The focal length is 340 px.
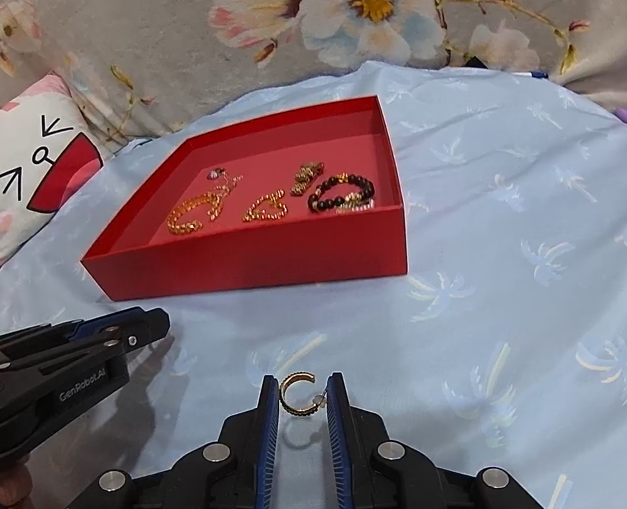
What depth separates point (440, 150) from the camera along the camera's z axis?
32.1cm

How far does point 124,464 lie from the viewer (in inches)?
5.54

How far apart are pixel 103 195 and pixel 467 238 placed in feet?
1.736

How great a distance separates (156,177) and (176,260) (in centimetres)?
17.3

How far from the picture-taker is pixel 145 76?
1.781 ft

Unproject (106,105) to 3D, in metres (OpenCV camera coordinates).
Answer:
(-0.436, -0.340, 0.593)

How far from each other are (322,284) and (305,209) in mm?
94

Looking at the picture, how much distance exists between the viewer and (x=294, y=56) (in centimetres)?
52.1

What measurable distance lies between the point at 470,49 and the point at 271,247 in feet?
1.700

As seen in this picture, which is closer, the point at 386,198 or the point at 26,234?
the point at 386,198

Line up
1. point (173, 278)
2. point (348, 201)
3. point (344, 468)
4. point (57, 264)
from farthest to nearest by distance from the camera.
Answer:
point (57, 264) > point (348, 201) > point (173, 278) > point (344, 468)

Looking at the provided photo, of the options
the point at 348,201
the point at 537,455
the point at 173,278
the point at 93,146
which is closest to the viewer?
the point at 537,455

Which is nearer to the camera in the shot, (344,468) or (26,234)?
(344,468)

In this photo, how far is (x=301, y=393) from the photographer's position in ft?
0.521

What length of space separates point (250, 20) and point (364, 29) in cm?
18.2

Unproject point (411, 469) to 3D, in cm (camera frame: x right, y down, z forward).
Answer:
(2.3, 4.9, 6.6)

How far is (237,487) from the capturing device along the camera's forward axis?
0.206ft

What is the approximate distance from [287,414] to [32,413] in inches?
4.51

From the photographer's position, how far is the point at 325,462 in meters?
0.129

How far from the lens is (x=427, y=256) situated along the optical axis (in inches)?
8.41

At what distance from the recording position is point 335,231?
18.8 centimetres

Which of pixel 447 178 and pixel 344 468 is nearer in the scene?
pixel 344 468

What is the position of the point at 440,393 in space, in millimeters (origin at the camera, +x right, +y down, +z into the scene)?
(60, 62, 142)
